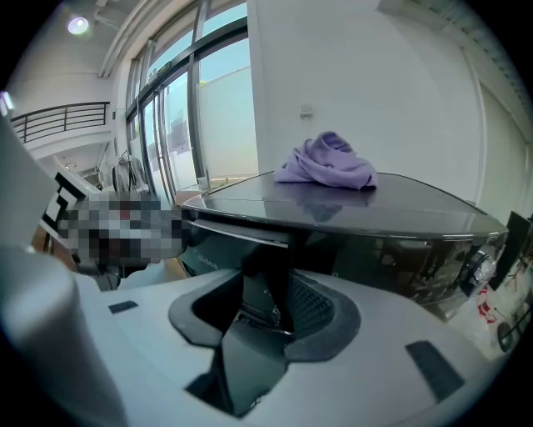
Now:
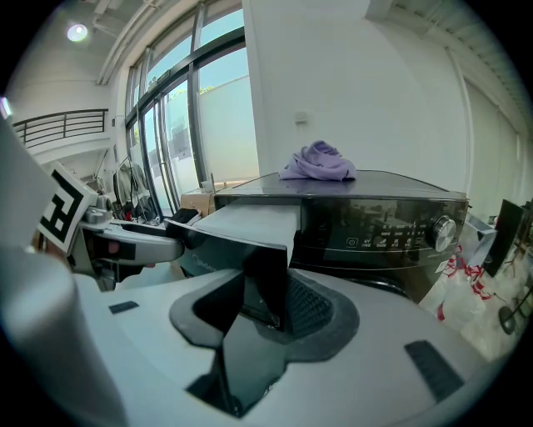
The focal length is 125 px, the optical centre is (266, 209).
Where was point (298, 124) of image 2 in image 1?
[303, 117]
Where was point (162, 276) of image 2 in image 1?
[156, 275]
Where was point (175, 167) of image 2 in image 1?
[173, 161]
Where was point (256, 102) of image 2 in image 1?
[256, 93]
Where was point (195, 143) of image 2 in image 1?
[193, 137]
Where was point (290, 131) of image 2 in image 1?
[293, 125]
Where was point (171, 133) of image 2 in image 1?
[169, 126]
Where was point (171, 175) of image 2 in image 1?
[169, 170]
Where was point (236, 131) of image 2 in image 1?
[236, 124]
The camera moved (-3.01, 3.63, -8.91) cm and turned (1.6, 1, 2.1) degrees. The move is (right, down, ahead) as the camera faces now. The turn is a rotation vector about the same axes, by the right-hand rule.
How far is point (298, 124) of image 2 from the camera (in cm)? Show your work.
Same point in image 1: (303, 117)
Lens distortion: too large to triangulate
Estimated depth ≈ 82.7 cm
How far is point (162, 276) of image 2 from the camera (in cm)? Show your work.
Same point in image 1: (156, 275)
Lens distortion: too large to triangulate
Estimated depth ≈ 97.7 cm
